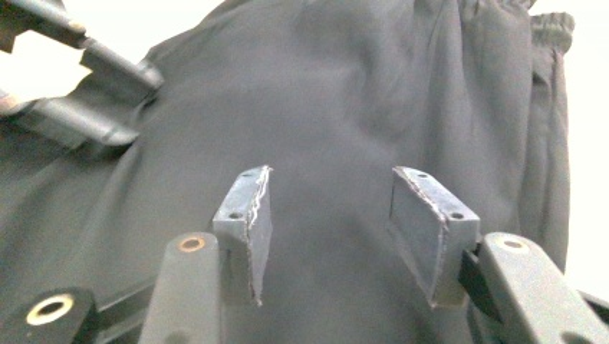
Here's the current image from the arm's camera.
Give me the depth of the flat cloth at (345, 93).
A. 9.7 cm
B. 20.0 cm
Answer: B.
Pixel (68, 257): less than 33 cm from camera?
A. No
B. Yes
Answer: B.
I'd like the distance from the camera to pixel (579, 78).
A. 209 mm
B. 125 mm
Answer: A.
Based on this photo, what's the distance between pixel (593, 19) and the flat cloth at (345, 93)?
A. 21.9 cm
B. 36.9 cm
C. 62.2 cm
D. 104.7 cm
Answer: A.
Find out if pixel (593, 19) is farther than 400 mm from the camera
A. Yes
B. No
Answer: B.
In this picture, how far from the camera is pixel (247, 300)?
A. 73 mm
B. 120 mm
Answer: A.
